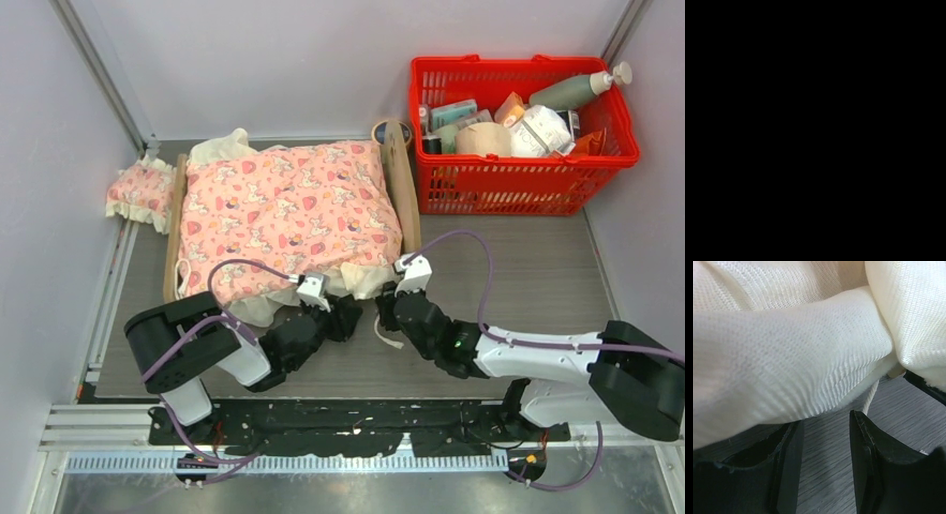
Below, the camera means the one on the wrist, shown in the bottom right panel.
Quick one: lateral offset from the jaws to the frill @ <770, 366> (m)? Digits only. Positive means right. -0.012
